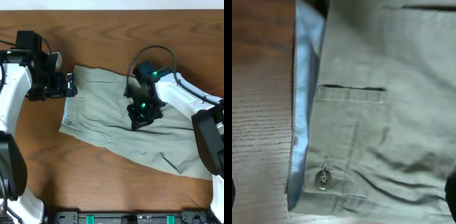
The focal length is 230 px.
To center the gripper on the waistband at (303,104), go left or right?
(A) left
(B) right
(A) left
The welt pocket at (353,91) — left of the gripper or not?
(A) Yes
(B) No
(B) No
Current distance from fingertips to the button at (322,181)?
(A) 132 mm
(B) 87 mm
(A) 132 mm
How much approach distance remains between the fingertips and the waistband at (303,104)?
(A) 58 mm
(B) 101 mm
(B) 101 mm
